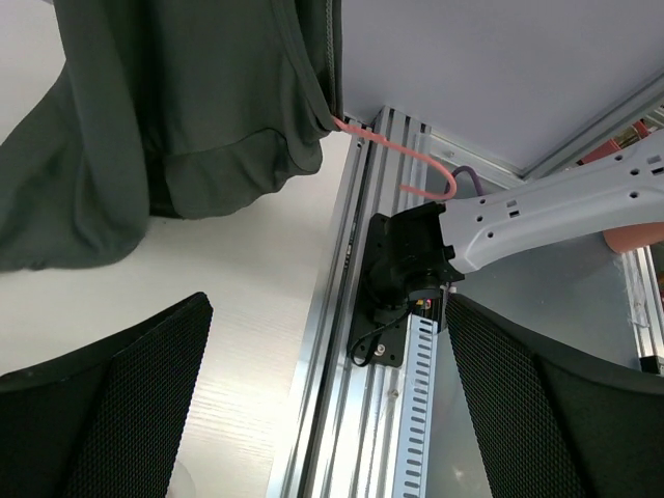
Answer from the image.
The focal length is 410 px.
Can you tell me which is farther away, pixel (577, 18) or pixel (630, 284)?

Pixel (630, 284).

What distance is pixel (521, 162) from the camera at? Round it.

Approximately 71 cm.

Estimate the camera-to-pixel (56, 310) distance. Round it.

Approximately 38 cm.

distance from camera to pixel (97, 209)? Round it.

Approximately 39 cm.

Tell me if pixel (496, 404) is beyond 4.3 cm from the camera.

Yes.

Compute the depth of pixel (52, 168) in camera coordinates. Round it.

Approximately 39 cm.

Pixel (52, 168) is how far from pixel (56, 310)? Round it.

Approximately 14 cm.

